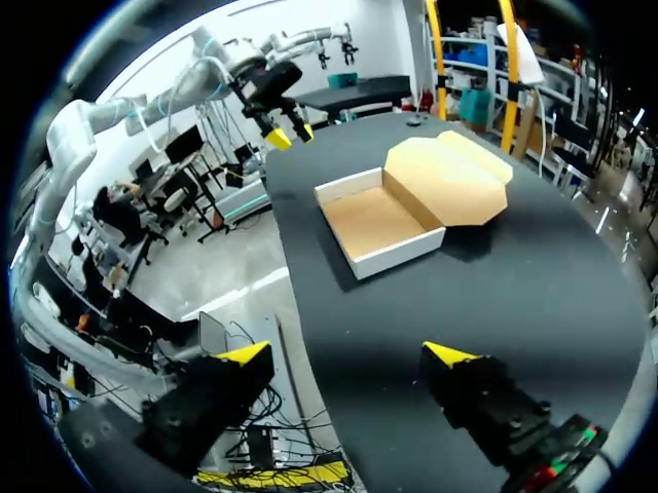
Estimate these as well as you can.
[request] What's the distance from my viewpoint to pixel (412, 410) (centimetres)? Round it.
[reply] Roughly 19 centimetres.
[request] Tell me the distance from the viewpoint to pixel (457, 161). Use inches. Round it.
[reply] That's 13 inches.
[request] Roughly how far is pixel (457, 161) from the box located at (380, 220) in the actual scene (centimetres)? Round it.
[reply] Roughly 18 centimetres in a straight line.
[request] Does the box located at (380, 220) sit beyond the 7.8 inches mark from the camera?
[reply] yes
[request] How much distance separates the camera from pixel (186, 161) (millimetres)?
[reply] I'd say 1196 millimetres.
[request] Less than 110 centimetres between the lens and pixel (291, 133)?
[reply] no
